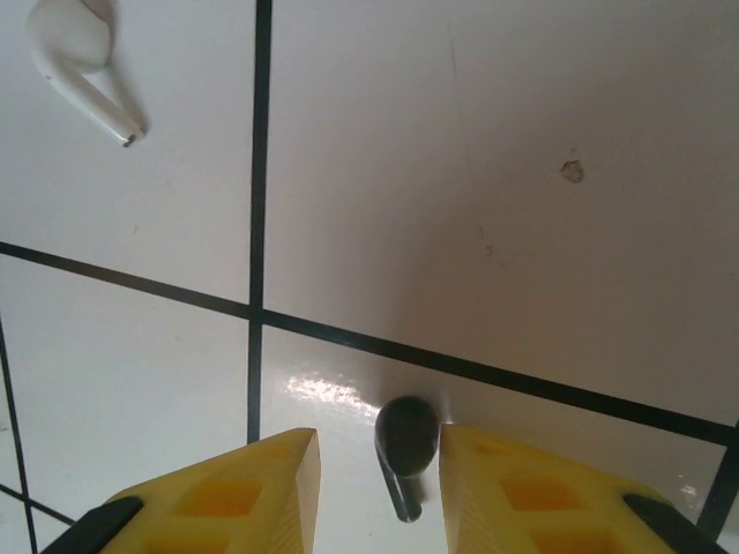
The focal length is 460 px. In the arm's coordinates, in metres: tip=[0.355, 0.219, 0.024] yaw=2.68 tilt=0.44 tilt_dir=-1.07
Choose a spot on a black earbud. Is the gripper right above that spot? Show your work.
Black earbud: at (407, 441)
Spot straight below the gripper: (382, 445)
Error right in the picture ~ 0.005 m
Error up in the picture ~ 0.001 m
Picture right, in the arm's axes = (cos(yaw), sin(yaw)) = (cos(2.68), sin(2.68)) = (-0.895, 0.445)
Picture up, in the arm's axes = (-sin(yaw), cos(yaw)) = (-0.445, -0.895)
Move = error right * picture right + error up * picture up = 0.005 * (-0.895, 0.445) + 0.001 * (-0.445, -0.895) = (-0.005, 0.001) m
Goal = tip + move = (0.355, 0.219) + (-0.005, 0.001) = (0.350, 0.220) m
Length of the move = sqrt((-0.005)**2 + 0.001**2) = 0.005 m
Lined up (within 0.02 m)? 0.005 < 0.02, so yes
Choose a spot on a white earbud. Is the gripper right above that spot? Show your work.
White earbud: at (81, 52)
Spot straight below the gripper: (382, 445)
Error right in the picture ~ -0.070 m
Error up in the picture ~ 0.085 m
Picture right, in the arm's axes = (cos(yaw), sin(yaw)) = (cos(2.68), sin(2.68)) = (-0.895, 0.445)
Picture up, in the arm's axes = (-sin(yaw), cos(yaw)) = (-0.445, -0.895)
Move = error right * picture right + error up * picture up = -0.070 * (-0.895, 0.445) + 0.085 * (-0.445, -0.895) = (0.025, -0.107) m
Goal = tip + move = (0.355, 0.219) + (0.025, -0.107) = (0.380, 0.112) m
Length of the move = sqrt(0.025**2 + (-0.107)**2) = 0.110 m
Lined up (within 0.02 m)? 0.110 >= 0.02, so no
